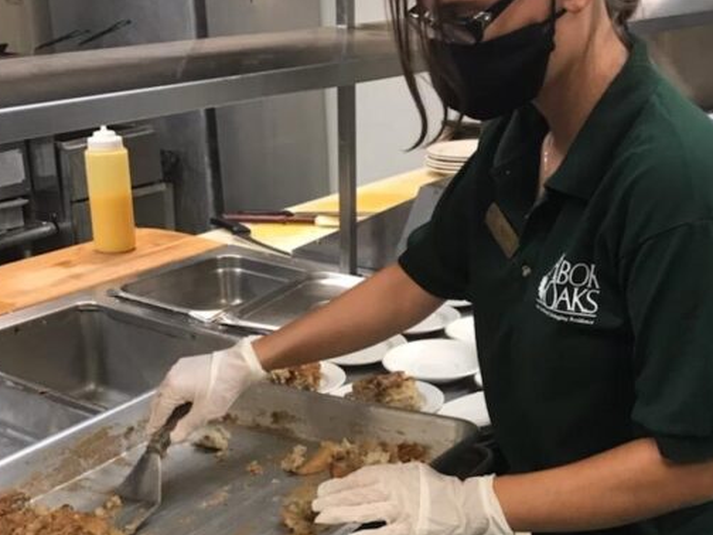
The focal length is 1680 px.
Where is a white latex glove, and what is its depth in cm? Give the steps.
Position in the image: (412, 505)
Edges: (314, 498), (502, 513)
Size in the image = sqrt((502 - 314)^2 + (513 - 498)^2) = 189 px
True size ≈ 18.7 cm
Distance = focal length * true size / size in the image = 1680 * 18.7 / 189 = 166.2 cm
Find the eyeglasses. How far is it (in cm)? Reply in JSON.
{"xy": [470, 21], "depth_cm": 160.7}
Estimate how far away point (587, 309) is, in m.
1.630
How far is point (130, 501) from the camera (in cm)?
180.2
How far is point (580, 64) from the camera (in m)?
1.650
